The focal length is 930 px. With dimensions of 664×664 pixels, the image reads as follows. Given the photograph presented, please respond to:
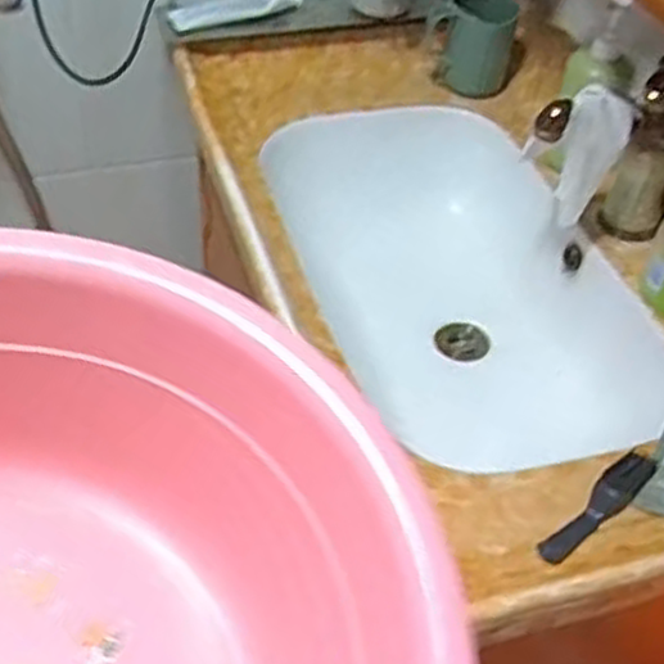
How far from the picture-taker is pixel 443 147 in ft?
3.80

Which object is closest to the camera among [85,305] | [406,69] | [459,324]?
[85,305]

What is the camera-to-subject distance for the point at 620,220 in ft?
3.33

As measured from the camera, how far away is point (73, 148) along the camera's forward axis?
1311 mm

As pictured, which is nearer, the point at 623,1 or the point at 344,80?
the point at 623,1

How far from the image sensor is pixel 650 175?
0.95 metres

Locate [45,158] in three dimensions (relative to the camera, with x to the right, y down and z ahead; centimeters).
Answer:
(-40.1, -24.2, 130.1)

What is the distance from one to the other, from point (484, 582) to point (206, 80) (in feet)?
2.43

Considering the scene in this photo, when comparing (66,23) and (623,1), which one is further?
(66,23)

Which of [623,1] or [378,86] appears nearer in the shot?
[623,1]

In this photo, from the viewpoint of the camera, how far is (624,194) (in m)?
0.98

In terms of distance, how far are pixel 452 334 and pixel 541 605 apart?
0.52 metres

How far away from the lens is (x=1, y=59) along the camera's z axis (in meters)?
1.19

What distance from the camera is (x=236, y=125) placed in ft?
3.67

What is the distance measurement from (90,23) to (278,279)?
50.0 cm

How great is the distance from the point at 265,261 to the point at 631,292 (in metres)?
0.40

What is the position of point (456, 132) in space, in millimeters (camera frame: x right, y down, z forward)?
(153, -244, 1147)

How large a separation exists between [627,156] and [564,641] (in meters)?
0.55

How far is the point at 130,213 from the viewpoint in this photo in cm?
138.9

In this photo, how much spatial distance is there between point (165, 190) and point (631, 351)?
28.80 inches

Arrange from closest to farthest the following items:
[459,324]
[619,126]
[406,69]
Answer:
[619,126]
[459,324]
[406,69]

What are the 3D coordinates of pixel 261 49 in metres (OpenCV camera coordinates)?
(-0.092, -0.366, 1.212)

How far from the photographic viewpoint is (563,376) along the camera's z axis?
1.07m
